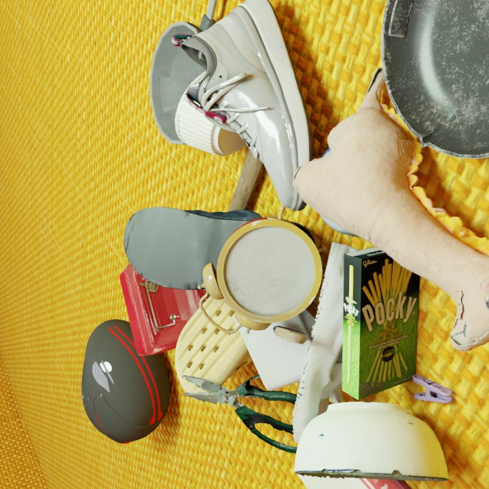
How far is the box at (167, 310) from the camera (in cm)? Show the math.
Opposite edges: (139, 275), (140, 355)
Actual span parallel to the image plane ~ 13.6 cm
Span in pixels = sqrt((140 - 139)**2 + (355 - 275)**2) = 80 px
Focal length ~ 620 px
Distance from the camera = focal length * actual span / span in pixels = 620 * 13.6 / 80 = 105.4 cm
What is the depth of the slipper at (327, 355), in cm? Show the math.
Opposite edges: (343, 244), (297, 443)
Actual span parallel to the image plane ~ 23.0 cm
Span in pixels = sqrt((343 - 297)**2 + (443 - 244)**2) = 204 px
Distance from the camera = focal length * actual span / span in pixels = 620 * 23.0 / 204 = 69.9 cm
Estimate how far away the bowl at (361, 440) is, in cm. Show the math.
Opposite edges: (296, 453), (443, 454)
Actual span parallel to the image plane ~ 15.3 cm
Span in pixels = sqrt((443 - 296)**2 + (454 - 453)**2) = 147 px
Distance from the camera = focal length * actual span / span in pixels = 620 * 15.3 / 147 = 64.5 cm
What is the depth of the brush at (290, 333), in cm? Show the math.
Opposite edges: (273, 329), (307, 339)
Actual span parallel to the image plane ~ 4.0 cm
Span in pixels = sqrt((307 - 273)**2 + (339 - 329)**2) = 35 px
Distance from the camera = focal length * actual span / span in pixels = 620 * 4.0 / 35 = 70.9 cm
